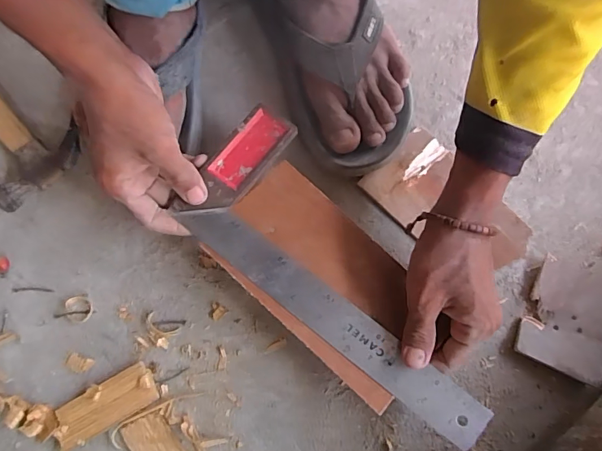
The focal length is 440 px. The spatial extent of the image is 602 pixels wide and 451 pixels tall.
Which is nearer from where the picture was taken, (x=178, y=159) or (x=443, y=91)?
(x=178, y=159)

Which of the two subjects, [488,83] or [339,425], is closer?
[488,83]

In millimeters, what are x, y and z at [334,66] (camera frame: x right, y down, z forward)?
(30, -139, 396)

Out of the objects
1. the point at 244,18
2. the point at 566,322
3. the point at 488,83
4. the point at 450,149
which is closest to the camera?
the point at 488,83

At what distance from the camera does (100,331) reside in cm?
37.6

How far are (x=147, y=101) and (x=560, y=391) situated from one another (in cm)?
40.2

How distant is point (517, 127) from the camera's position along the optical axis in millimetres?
282

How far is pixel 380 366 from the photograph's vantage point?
32.9cm

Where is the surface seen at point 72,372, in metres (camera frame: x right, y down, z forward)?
(-0.195, 0.126, 0.367)

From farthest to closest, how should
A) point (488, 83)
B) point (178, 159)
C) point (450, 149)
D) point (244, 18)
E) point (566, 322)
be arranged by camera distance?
point (244, 18) > point (450, 149) > point (566, 322) > point (178, 159) > point (488, 83)

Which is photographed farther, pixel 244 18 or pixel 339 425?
pixel 244 18

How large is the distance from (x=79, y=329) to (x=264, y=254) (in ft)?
0.58

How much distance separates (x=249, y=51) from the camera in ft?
1.49

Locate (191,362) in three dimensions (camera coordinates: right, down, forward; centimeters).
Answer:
(-9.5, 11.8, 37.1)

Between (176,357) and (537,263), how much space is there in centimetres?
33.0

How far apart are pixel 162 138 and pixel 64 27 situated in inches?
3.44

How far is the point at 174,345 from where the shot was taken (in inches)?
14.73

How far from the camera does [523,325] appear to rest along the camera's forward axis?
1.225 feet

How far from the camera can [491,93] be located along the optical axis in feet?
0.94

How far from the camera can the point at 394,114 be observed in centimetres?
41.0

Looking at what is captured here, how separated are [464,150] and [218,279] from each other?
229mm

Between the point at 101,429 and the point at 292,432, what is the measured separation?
0.508ft

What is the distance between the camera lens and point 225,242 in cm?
35.4
